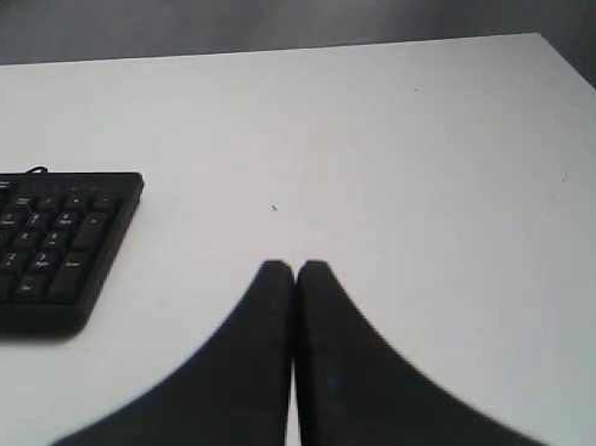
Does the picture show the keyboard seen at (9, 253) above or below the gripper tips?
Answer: Above
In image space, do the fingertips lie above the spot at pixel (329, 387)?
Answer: Yes
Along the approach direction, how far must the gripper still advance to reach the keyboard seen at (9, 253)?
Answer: 20.7 cm
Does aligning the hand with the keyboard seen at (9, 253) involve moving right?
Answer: No
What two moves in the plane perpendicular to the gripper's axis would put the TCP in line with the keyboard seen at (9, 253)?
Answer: 15.8 cm to the left; 9.2 cm down
